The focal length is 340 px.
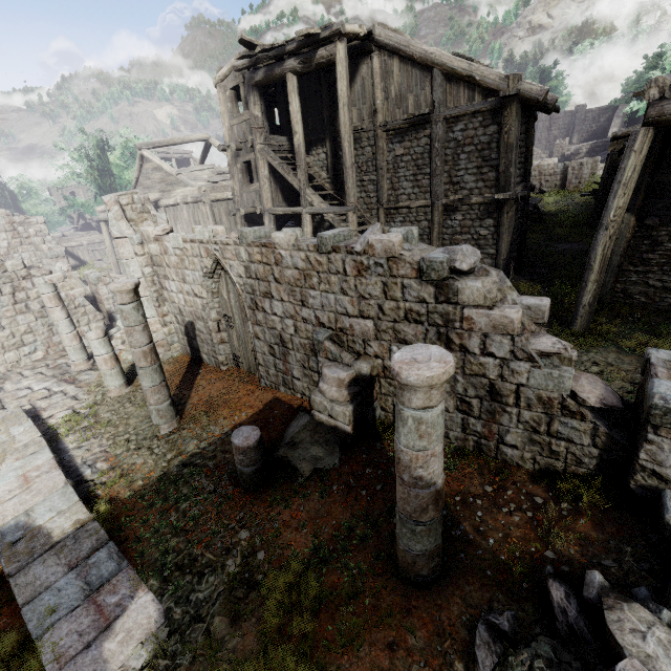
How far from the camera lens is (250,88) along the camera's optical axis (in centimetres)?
1363

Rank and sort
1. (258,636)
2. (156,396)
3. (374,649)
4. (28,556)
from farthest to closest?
(156,396) → (28,556) → (258,636) → (374,649)

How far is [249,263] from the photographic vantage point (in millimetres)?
8266

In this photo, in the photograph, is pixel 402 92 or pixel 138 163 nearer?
pixel 402 92

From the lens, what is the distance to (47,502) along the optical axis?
21.3ft

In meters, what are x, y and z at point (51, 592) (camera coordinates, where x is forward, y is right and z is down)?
(5.05, -4.27, 3.88)

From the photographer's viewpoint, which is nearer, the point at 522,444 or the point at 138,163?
the point at 522,444

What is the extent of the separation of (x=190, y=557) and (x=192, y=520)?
26.3 inches

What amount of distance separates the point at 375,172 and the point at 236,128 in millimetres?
6728

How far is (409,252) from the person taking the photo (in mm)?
5680

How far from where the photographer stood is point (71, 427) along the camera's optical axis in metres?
9.27

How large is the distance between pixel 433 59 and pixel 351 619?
15069 mm

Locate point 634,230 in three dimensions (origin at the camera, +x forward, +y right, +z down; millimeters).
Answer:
(9523, 8497, -2991)

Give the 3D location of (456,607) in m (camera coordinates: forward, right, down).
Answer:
(4.00, 1.44, 3.24)

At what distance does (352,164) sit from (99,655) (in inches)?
538

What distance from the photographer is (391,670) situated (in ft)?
11.8

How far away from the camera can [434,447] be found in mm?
3443

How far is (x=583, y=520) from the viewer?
4598 millimetres

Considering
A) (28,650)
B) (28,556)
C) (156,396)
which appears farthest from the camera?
(156,396)

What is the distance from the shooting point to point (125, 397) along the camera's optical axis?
10445mm

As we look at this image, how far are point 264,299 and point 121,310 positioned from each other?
3.12m

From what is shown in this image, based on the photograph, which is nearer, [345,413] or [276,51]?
[345,413]

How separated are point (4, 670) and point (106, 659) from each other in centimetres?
134
